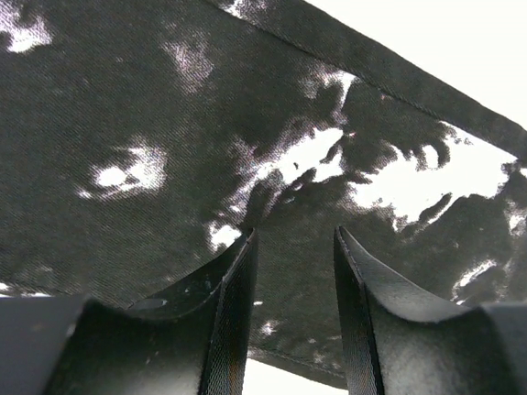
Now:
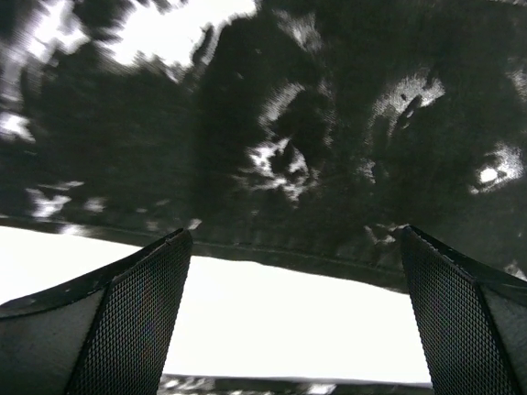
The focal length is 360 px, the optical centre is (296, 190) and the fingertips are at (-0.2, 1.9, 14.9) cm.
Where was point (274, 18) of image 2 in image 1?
[504, 204]
